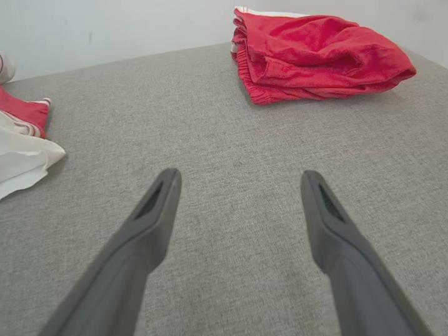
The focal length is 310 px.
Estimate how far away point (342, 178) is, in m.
0.209
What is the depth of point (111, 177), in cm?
21.8
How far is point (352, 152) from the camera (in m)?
0.227
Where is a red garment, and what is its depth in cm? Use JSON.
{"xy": [307, 57], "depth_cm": 26.4}
